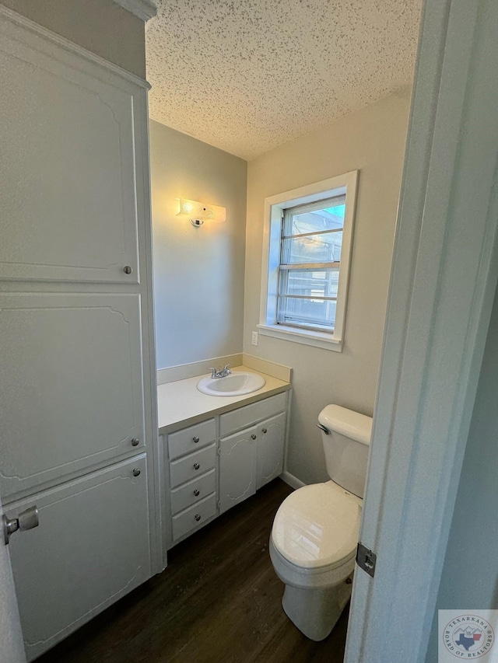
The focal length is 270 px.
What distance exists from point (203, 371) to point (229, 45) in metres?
1.81

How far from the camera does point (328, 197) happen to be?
5.94 ft

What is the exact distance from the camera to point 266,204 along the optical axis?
2.03 meters

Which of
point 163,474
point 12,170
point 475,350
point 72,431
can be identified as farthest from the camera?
point 163,474

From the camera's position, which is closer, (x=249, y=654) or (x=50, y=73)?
(x=50, y=73)

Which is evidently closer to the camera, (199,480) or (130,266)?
(130,266)

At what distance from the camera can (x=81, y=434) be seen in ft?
3.45

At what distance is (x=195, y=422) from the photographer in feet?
4.91

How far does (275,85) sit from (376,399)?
5.08ft

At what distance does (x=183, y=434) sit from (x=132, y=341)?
24.0 inches

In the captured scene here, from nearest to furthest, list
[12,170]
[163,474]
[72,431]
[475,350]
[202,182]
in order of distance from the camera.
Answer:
[475,350] < [12,170] < [72,431] < [163,474] < [202,182]

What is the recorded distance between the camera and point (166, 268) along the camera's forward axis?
1813 millimetres

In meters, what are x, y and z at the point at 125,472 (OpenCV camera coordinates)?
(-0.54, 0.62, 1.19)

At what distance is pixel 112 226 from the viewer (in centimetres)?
104

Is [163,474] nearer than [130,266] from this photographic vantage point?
No

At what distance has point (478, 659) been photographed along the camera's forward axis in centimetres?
47

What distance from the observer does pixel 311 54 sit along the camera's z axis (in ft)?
3.74

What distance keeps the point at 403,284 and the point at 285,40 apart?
1.24 meters

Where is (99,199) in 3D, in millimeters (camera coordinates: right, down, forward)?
(-546, -482, 996)

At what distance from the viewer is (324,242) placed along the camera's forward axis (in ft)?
6.25

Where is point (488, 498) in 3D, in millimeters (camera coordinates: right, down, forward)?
(424, 296, 484)

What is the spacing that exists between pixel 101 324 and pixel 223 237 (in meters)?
1.30

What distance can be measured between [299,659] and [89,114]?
2.27 metres
